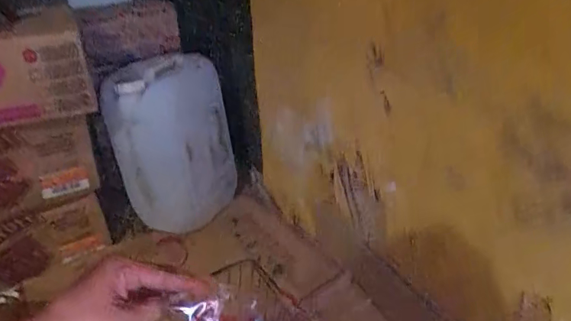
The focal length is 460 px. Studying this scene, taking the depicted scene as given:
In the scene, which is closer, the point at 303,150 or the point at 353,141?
the point at 353,141

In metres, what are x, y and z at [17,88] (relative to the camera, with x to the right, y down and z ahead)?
(-0.531, -0.143, 0.911)

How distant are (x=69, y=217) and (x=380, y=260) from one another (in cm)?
78.4

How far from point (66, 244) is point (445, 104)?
99.8 centimetres

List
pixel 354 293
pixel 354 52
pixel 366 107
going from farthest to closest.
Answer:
pixel 354 293, pixel 366 107, pixel 354 52

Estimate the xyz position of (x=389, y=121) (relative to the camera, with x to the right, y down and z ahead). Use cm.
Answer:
(20.9, -7.9, 92.5)

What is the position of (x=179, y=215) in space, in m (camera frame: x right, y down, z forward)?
(-0.317, 0.166, 1.382)

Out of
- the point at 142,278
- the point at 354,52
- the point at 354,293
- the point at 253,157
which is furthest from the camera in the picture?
the point at 253,157

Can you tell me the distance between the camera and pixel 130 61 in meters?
1.33

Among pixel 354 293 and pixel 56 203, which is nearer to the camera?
pixel 354 293

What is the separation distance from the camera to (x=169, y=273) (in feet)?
1.23

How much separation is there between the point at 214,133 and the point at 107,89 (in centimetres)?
31.1

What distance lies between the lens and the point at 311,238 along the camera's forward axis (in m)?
1.16

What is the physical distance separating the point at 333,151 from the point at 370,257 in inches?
10.86

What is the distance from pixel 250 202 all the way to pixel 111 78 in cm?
48.9

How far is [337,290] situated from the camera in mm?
1046

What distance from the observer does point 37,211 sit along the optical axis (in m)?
1.12

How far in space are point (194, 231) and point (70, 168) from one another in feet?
1.33

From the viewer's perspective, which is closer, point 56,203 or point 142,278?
point 142,278

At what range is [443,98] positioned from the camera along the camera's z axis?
2.667ft

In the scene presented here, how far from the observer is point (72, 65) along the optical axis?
0.96 metres

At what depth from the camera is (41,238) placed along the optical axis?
1157mm

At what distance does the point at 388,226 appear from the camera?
3.718 ft
